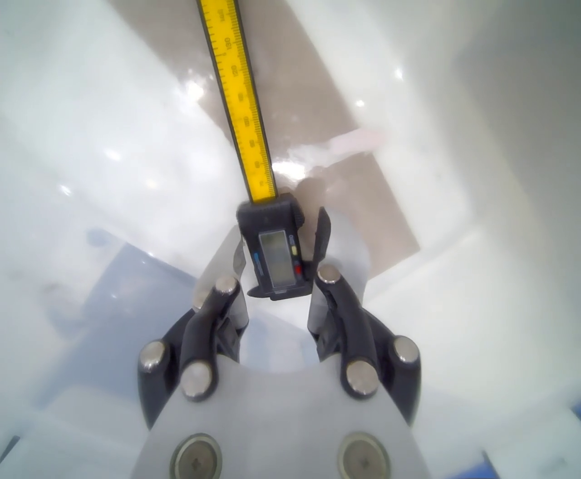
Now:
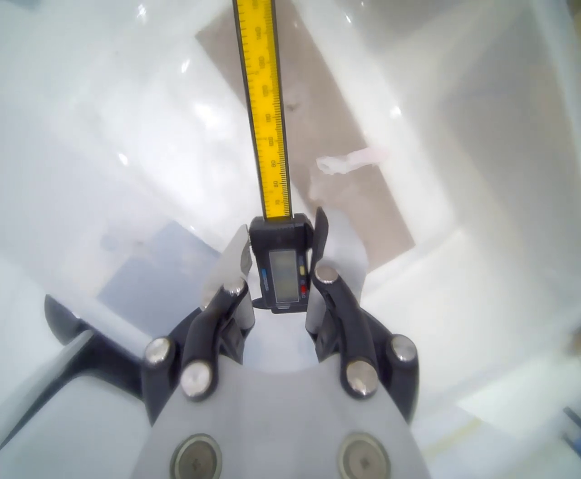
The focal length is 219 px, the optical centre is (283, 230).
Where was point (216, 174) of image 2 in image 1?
[168, 179]
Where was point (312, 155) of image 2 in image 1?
[285, 144]
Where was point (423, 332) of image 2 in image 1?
[431, 337]
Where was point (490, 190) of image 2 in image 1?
[516, 176]
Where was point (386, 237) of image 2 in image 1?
[385, 240]
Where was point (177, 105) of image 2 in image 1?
[107, 97]
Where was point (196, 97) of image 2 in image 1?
[127, 84]
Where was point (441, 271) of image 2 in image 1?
[453, 273]
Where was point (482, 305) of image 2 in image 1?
[499, 306]
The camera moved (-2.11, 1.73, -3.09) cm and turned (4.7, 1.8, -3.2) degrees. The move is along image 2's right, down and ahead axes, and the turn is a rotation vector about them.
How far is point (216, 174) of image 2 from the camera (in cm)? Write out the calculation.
Same point in image 1: (168, 179)
Lens distortion: small
With the camera's turn undone = (168, 179) rotated by (-4.7, -1.8, 3.2) degrees = (164, 190)
Disparity in x = 164 - 216 = -52 px
Pixels from centre = 164 - 283 = -119 px
Depth = (focal length × move right - pixels from centre × move ahead) / disparity = (219 × (-2.11) - (-119) × (-3.09)) / (-52) = (-462.09 - 367.71) / (-52) = -829.8 / (-52) = 16.0 cm
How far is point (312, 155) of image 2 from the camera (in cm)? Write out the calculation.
Same point in image 1: (285, 144)
Lens distortion: small
With the camera's turn undone = (285, 144) rotated by (-4.7, -1.8, 3.2) degrees = (282, 164)
Disparity in x = 282 - 312 = -30 px
Pixels from centre = 282 - 283 = -1 px
Depth = (focal length × move right - pixels from centre × move ahead) / disparity = (219 × (-2.11) - (-1) × (-3.09)) / (-30) = (-462.09 - 3.09) / (-30) = -465.18 / (-30) = 15.5 cm
